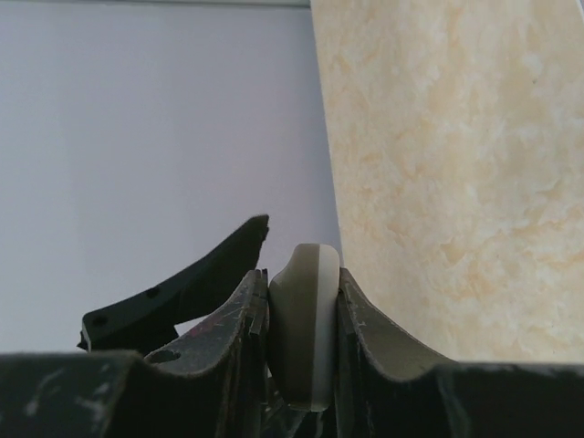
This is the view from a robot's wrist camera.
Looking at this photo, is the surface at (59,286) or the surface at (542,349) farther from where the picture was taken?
The surface at (59,286).
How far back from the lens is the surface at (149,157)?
0.718 m.
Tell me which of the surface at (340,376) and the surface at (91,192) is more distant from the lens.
The surface at (91,192).
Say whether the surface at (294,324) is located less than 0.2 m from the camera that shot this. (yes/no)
Yes.
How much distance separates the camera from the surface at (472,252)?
0.414 m.
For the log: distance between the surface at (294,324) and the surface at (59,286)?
0.694 m.
